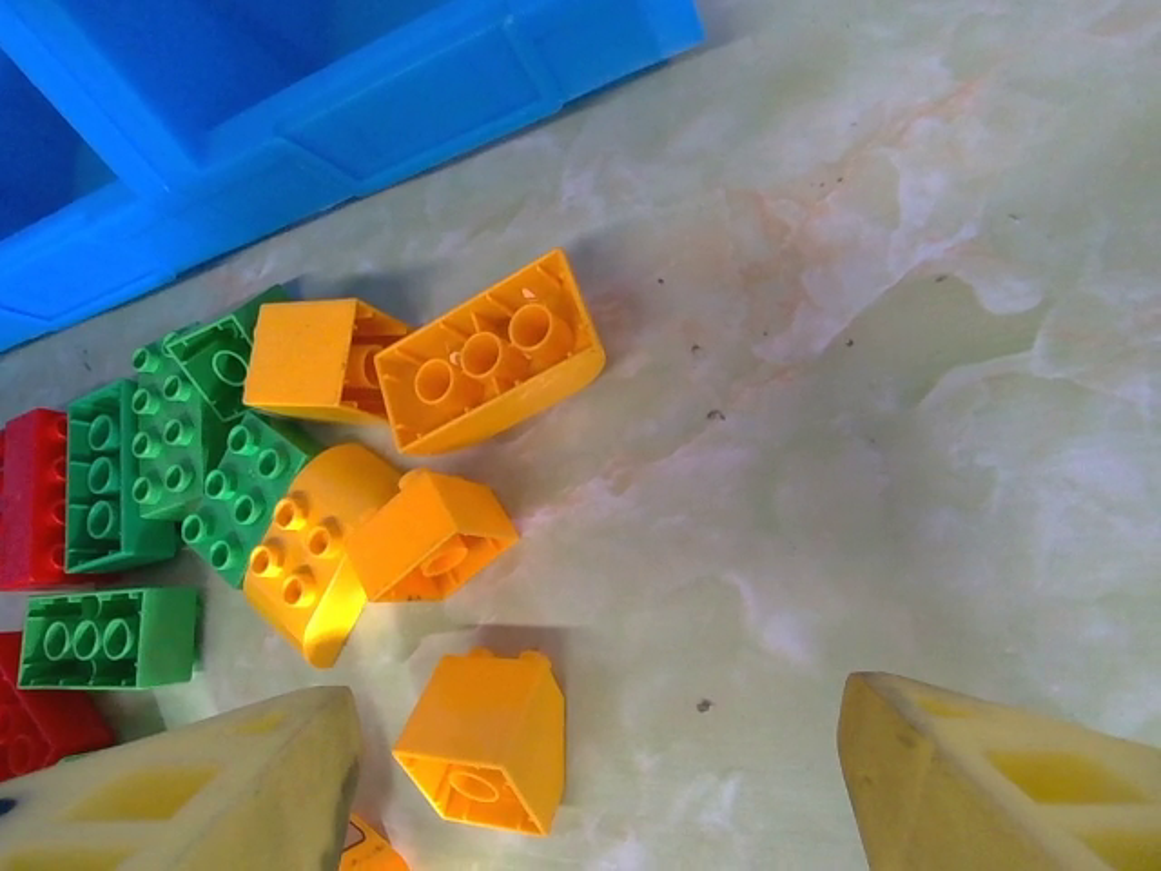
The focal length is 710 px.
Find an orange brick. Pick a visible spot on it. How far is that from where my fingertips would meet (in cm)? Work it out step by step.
Where the fingertips would meet: at (598, 713), depth ≈ 9.3 cm
Orange brick: at (483, 743), depth ≈ 16.3 cm
Forward = object depth − fingertip depth = 16.3 − 9.3 = 7.0 cm
Right of the fingertips ≈ -2.5 cm
Down from the fingertips ≈ 3.4 cm
Distance = √(forward² + right² + down²) = √(7.0² + (-2.5)² + 3.4²) = 8.2 cm
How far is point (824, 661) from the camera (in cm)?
16.2
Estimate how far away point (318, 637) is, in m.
0.20
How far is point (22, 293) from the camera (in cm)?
25.1
